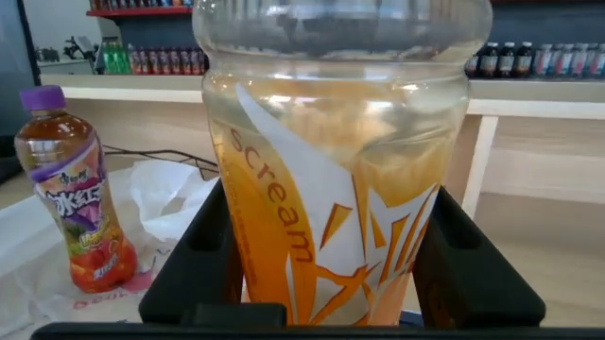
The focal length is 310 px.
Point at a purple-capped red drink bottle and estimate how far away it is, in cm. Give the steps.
Location: (81, 227)
Endpoints: (32, 88), (119, 285)
Apparent size = sqrt((119 - 32)^2 + (285 - 88)^2) = 215 px
Actual size ≈ 21.5 cm
Depth = focal length * actual size / apparent size = 310 * 21.5 / 215 = 31.0 cm
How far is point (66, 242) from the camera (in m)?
0.310
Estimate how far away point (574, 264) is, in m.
0.355
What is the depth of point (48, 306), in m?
0.324
